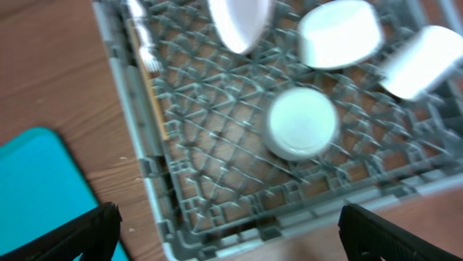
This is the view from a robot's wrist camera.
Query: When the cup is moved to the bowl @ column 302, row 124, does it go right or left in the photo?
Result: Left
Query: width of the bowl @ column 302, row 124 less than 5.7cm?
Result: No
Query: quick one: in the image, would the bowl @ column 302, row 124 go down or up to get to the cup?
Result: Up
